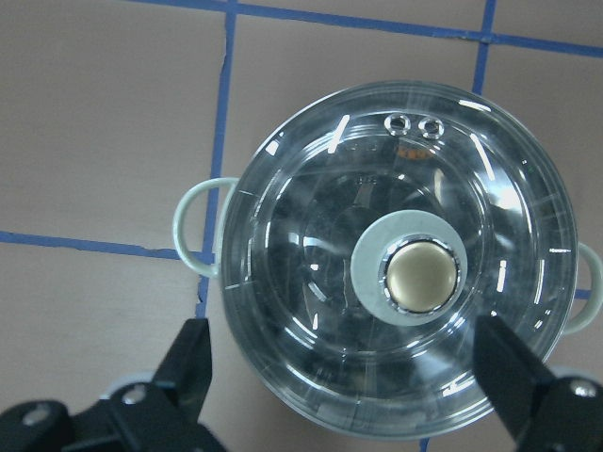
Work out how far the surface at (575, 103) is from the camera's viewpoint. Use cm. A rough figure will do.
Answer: It's 42 centimeters away.
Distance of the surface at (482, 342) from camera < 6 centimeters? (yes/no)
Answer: No
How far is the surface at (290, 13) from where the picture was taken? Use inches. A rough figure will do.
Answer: Depth: 16 inches.
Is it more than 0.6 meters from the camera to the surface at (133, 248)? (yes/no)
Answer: No
